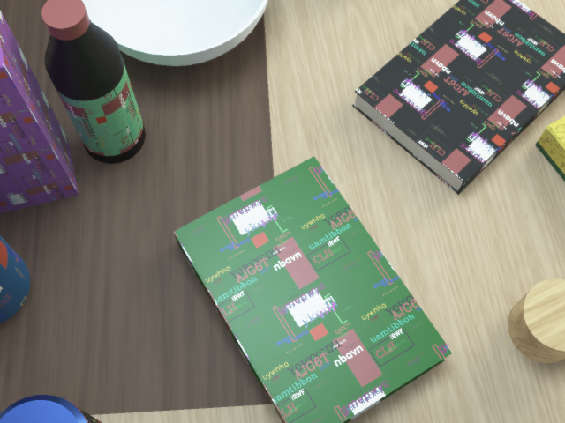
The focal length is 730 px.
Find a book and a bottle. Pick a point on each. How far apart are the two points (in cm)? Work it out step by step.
Book: at (310, 298), depth: about 57.7 cm
Bottle: at (92, 83), depth: about 54.3 cm
Difference in the image plane: about 23.1 cm
Depth difference = 57.7 - 54.3 = 3.4 cm
Straight-line distance = sqrt(difference in the image plane^2 + depth difference^2) = sqrt(23.1^2 + 3.4^2) = 23.3 cm
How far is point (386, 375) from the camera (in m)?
0.55
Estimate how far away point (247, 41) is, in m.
0.71
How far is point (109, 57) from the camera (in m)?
0.54
